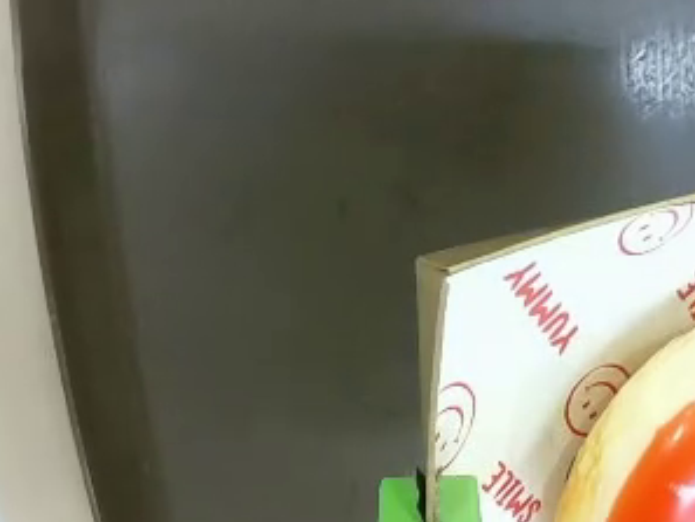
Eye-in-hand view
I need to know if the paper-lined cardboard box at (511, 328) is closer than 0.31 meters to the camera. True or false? True.
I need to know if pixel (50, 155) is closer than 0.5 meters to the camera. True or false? True.
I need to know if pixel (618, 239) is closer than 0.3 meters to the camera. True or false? True.
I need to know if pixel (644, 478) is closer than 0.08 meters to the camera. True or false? False.
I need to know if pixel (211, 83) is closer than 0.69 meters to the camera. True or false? True.
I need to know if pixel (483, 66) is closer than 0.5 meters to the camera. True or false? True.
